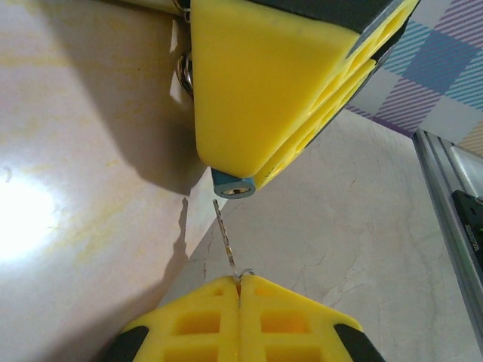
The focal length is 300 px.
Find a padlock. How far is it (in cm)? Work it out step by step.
Pixel: (233, 185)
Edges: (213, 182), (254, 191)
Apparent size = sqrt((254 - 213)^2 + (191 - 182)^2) = 42 px
Physical size: about 1.2 cm
Depth = focal length * physical size / apparent size = 300 * 1.2 / 42 = 8.6 cm
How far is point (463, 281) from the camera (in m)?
0.31
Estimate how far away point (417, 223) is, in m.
0.36
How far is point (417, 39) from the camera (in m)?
0.53
